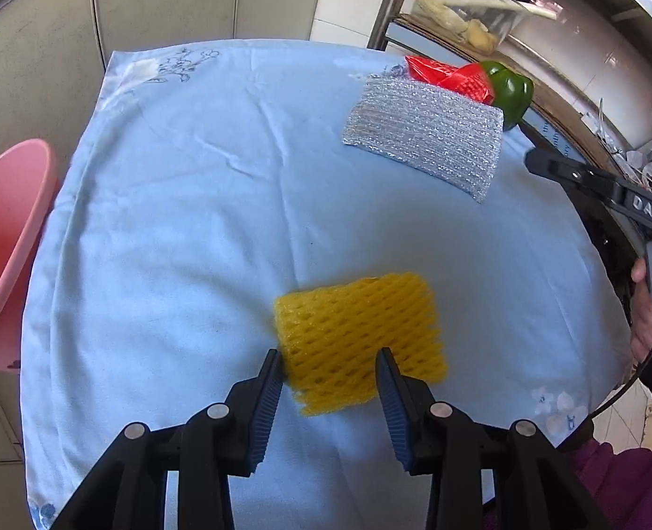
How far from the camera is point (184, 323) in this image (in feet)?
0.408

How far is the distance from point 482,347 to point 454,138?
0.160 meters

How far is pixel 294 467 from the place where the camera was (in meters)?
0.103

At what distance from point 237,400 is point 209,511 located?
4.3 cm

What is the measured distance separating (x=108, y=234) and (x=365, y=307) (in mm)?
152

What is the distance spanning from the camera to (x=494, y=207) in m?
0.212

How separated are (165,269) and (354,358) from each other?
104mm

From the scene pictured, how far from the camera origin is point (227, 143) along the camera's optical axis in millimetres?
185

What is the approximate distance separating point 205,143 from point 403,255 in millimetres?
155

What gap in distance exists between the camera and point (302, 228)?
16.3 centimetres

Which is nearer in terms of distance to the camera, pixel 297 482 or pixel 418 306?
pixel 297 482

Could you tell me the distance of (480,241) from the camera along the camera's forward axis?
189 mm

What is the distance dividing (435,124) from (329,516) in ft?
0.866

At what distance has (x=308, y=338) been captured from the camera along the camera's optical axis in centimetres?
12.0

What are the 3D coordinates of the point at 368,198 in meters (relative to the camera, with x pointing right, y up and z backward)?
(0.027, 0.043, -0.184)

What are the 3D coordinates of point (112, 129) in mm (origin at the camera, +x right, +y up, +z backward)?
(-173, 113, -168)

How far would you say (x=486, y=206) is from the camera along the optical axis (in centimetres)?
20.9

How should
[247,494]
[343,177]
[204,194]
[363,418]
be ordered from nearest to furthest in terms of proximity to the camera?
[247,494] < [363,418] < [204,194] < [343,177]

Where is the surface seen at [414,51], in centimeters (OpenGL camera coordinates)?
(16.1, 40.2, -41.6)

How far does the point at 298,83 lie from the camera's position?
0.238 m

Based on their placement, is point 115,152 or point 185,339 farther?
point 115,152

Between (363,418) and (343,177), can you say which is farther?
(343,177)

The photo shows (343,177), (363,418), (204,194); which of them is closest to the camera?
(363,418)
